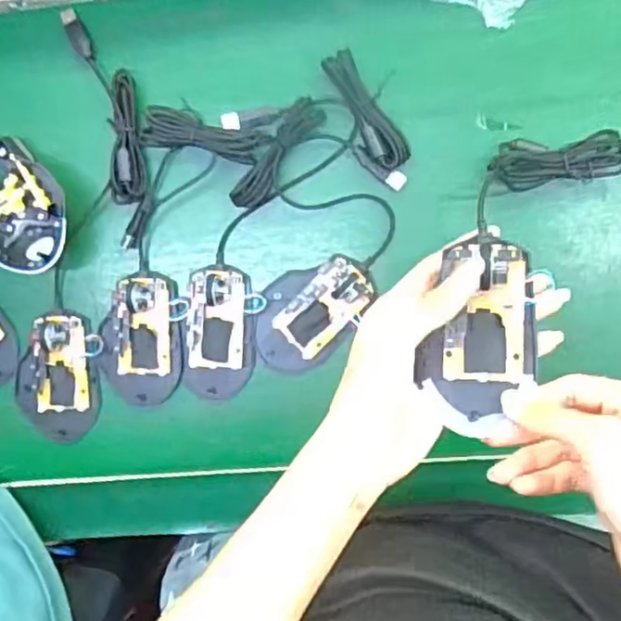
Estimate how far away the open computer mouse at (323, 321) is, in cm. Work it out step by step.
Opposite edges: (261, 358), (357, 261)
Actual span ≈ 11.1 cm
Span in pixels = sqrt((357 - 261)^2 + (358 - 261)^2) = 136 px
Focal length ≈ 650 px
Distance from the camera = focal length * actual span / span in pixels = 650 * 11.1 / 136 = 53.1 cm
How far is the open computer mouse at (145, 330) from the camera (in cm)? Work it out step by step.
Opposite edges: (139, 271), (143, 406)
Actual span ≈ 11.4 cm
Span in pixels = sqrt((143 - 139)^2 + (406 - 271)^2) = 135 px
Distance from the camera = focal length * actual span / span in pixels = 650 * 11.4 / 135 = 54.9 cm
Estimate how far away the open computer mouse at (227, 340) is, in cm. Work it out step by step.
Opposite edges: (226, 265), (218, 400)
Actual span ≈ 11.1 cm
Span in pixels = sqrt((226 - 218)^2 + (400 - 265)^2) = 135 px
Distance from the camera = focal length * actual span / span in pixels = 650 * 11.1 / 135 = 53.4 cm
